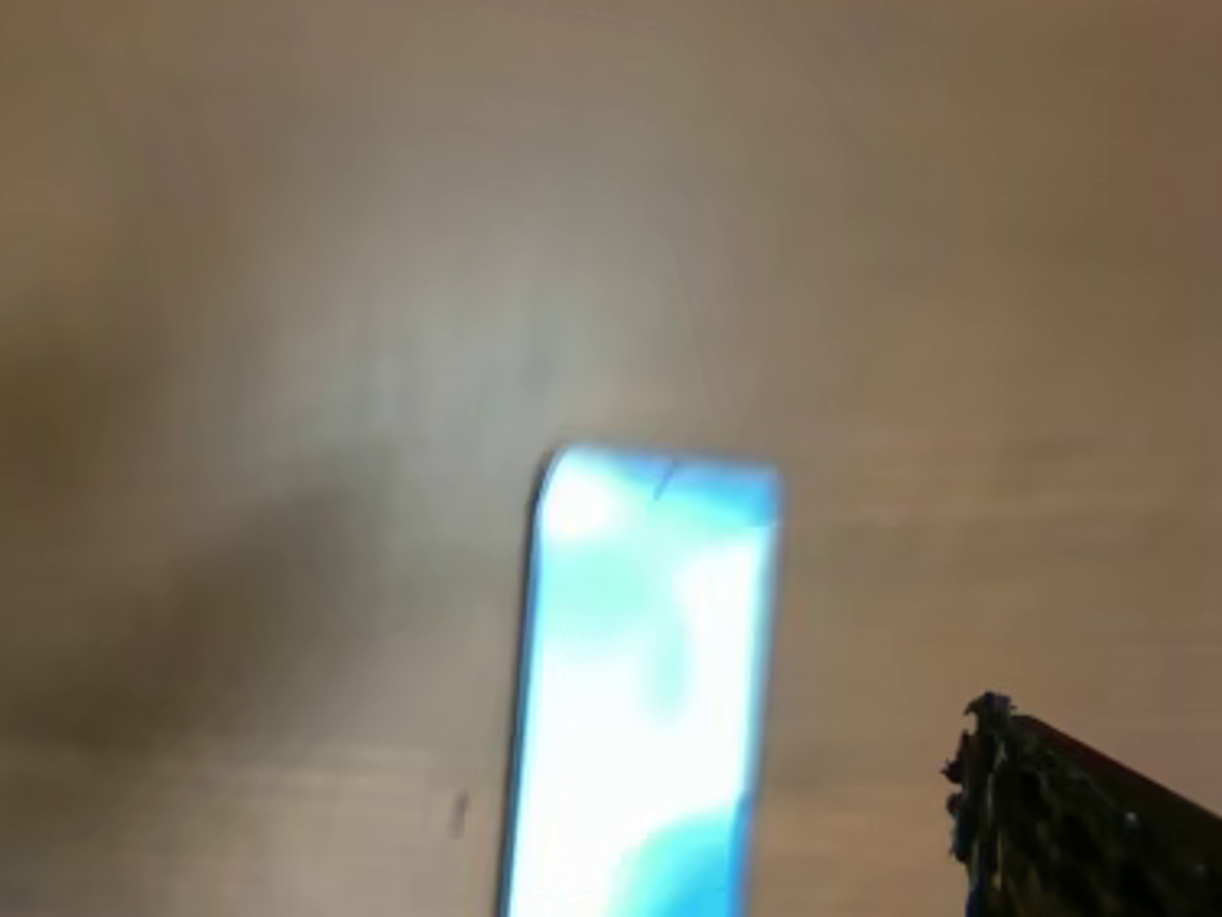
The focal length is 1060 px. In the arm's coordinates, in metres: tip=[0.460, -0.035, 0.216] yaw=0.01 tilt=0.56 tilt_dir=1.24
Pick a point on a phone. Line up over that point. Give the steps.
Phone: at (654, 528)
Where the gripper would land: (308, 548)
Error right in the image ≈ 0.104 m
Error up in the image ≈ 0.006 m
Image right, in the arm's axes = (cos(yaw), sin(yaw)) = (cos(0.01), sin(0.01)) = (1.000, 0.010)
Image up, in the arm's axes = (-sin(yaw), cos(yaw)) = (-0.010, 1.000)
Move = error right × image right + error up × image up = 0.104 × (1.000, 0.010) + 0.006 × (-0.010, 1.000) = (0.104, 0.007) m
New position = tip + move = (0.460, -0.035) + (0.104, 0.007) = (0.564, -0.028) m
Distance to move = √(0.104² + 0.007²) = 0.104 m
Already lined up (within 0.02 m)? 0.104 ≥ 0.02, so no
